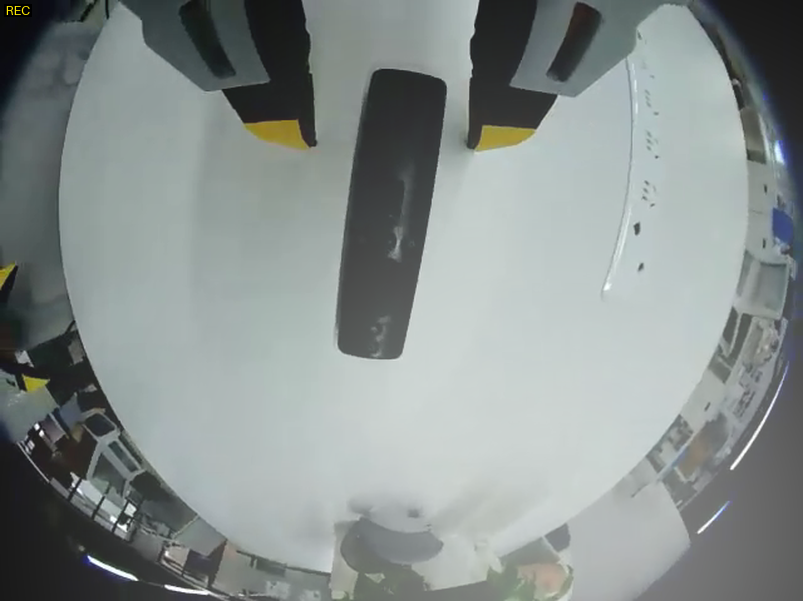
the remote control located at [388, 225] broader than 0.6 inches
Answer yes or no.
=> yes
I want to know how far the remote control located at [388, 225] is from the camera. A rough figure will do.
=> roughly 5 inches
